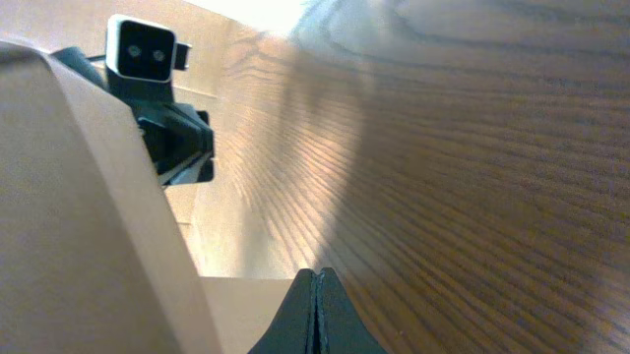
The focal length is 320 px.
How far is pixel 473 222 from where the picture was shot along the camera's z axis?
16.0 cm

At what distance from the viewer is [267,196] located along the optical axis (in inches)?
16.70

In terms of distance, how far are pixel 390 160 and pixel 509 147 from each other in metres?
0.082

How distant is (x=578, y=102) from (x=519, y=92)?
1.01 inches

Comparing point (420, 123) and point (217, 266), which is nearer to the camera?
point (420, 123)

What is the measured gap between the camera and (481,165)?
0.160 metres

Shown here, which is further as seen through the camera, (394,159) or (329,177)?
(329,177)

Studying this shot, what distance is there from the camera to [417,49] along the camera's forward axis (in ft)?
0.695

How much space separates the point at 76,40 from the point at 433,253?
0.916 m

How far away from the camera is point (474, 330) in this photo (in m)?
0.151

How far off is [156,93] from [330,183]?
165mm

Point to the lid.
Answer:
(79, 216)

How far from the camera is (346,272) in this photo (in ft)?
0.814

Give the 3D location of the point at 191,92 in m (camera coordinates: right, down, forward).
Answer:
(-0.327, -0.224, 0.862)

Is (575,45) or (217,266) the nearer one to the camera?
(575,45)

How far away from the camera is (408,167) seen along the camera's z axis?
0.206 m

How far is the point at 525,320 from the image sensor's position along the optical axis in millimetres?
133

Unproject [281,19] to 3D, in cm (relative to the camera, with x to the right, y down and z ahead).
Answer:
(-4.6, -23.2, 47.2)
